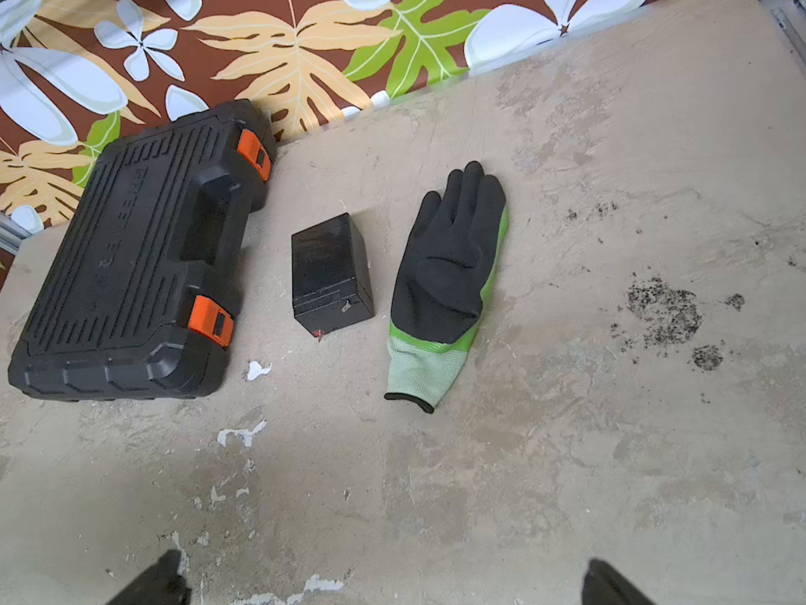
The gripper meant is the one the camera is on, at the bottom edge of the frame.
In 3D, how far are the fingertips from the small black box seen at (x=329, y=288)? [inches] Approximately 12.9 inches
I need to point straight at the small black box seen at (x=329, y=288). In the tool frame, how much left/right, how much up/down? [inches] Left by 1.8 inches, down by 1.8 inches
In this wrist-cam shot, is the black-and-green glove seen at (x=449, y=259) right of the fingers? Yes
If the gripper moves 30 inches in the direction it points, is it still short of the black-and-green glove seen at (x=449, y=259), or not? No
